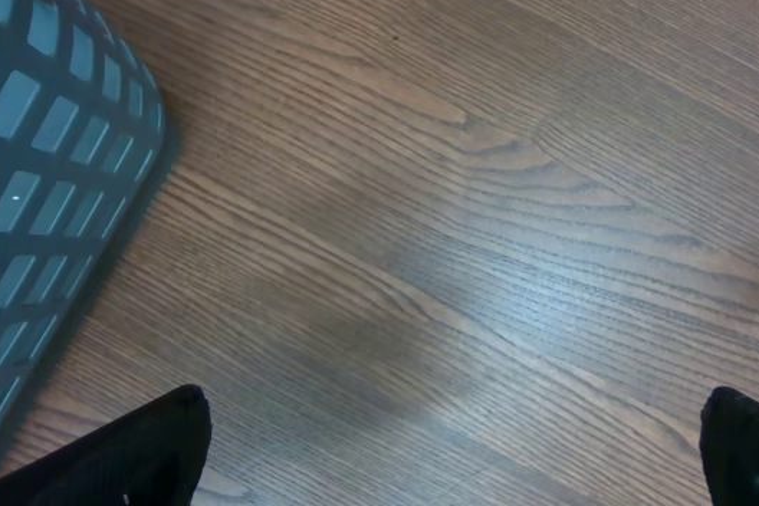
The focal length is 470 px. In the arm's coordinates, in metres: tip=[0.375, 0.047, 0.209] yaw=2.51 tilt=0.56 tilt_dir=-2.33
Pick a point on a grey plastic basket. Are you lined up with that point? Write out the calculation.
Grey plastic basket: pixel (81, 134)
Where the gripper would land: (420, 333)
Offset right in the picture ~ -0.152 m
Offset up in the picture ~ 0.092 m
Picture right, in the arm's axes = (cos(yaw), sin(yaw)) = (cos(2.51), sin(2.51)) = (-0.807, 0.590)
Picture up, in the arm's axes = (-sin(yaw), cos(yaw)) = (-0.590, -0.807)
Move = offset right * picture right + offset up * picture up = -0.152 * (-0.807, 0.590) + 0.092 * (-0.590, -0.807) = (0.068, -0.164) m
Goal = tip + move = (0.375, 0.047) + (0.068, -0.164) = (0.443, -0.117) m
Length of the move = sqrt(0.068**2 + (-0.164)**2) = 0.178 m
Lined up (within 0.02 m)? 0.178 >= 0.02, so no
